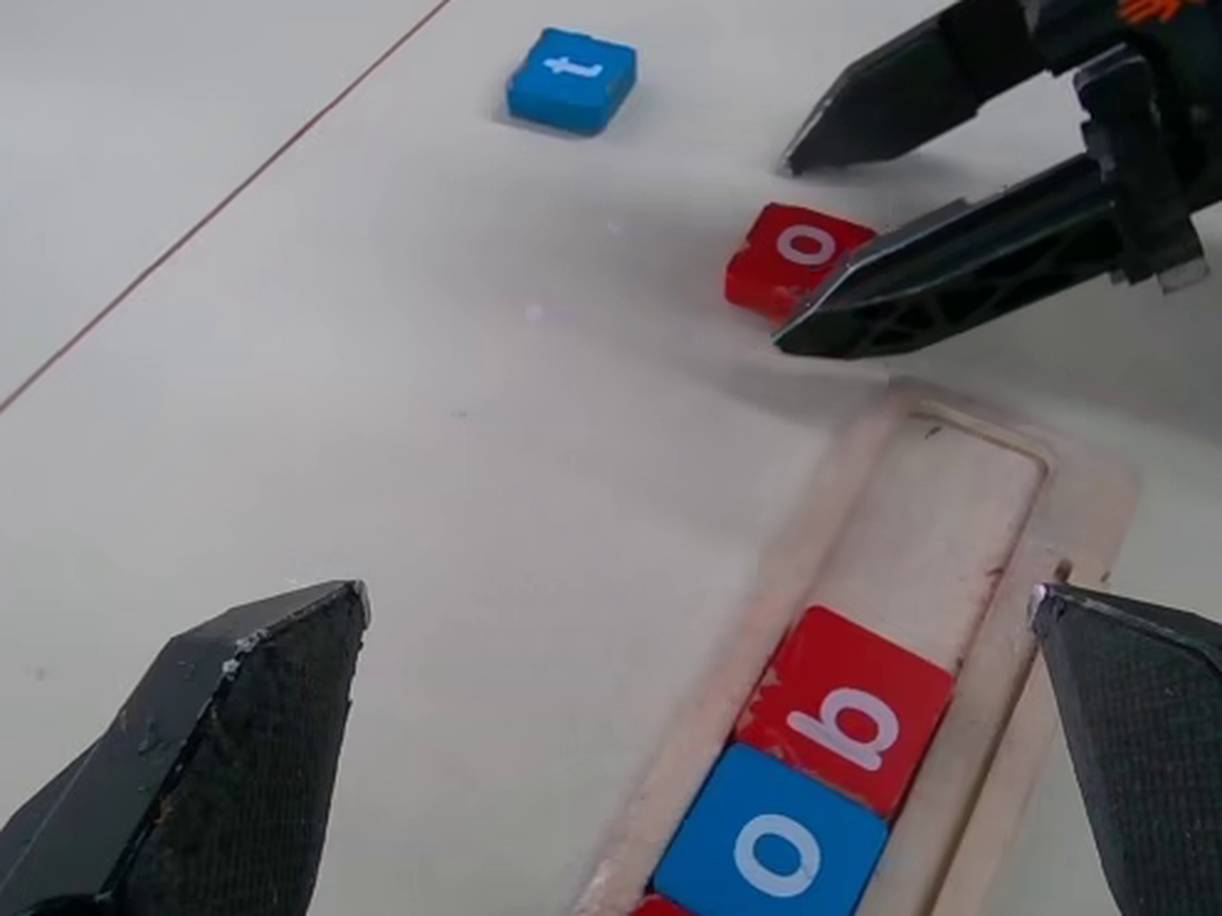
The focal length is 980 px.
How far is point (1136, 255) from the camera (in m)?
0.181
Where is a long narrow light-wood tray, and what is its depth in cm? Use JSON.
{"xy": [934, 519], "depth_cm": 20.7}
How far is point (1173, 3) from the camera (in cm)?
16.7
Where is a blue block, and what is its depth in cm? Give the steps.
Pixel: (773, 853)
Edge pixels: (690, 812), (856, 906)
Apparent span = sqrt((856 - 690)**2 + (906 - 812)**2) = 191 px
Physical span ~ 3.1 cm
Distance from the camera = focal length * physical span / apparent span = 980 * 3.1 / 191 = 15.9 cm
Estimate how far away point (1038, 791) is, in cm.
17.9
